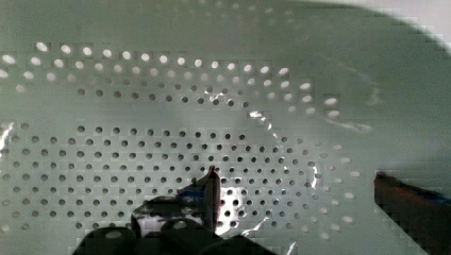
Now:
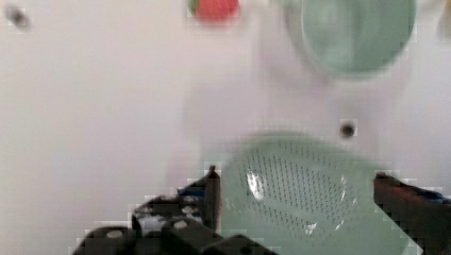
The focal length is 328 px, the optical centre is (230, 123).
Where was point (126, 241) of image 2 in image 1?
on the gripper
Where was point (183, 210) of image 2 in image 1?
on the gripper
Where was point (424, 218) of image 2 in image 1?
on the gripper
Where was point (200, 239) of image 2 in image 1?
on the gripper
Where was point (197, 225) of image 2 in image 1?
on the gripper
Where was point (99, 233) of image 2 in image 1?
on the gripper
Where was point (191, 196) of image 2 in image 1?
on the gripper
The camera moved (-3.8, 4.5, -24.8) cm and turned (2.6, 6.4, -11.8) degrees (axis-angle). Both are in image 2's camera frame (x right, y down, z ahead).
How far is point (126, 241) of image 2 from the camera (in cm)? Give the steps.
Match in image 1: it moves with the camera, so can't triangulate
Estimated depth ≈ 9.3 cm
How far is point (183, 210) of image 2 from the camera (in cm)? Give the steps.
Match in image 1: it moves with the camera, so can't triangulate
Estimated depth ≈ 11.7 cm
